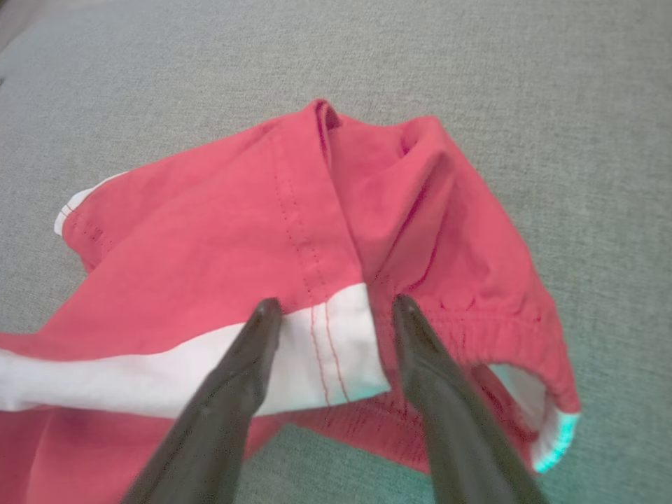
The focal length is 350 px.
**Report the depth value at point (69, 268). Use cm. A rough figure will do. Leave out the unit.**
20

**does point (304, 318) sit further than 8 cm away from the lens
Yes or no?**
yes

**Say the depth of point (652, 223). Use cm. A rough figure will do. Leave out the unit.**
13

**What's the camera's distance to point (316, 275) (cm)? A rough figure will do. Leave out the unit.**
11

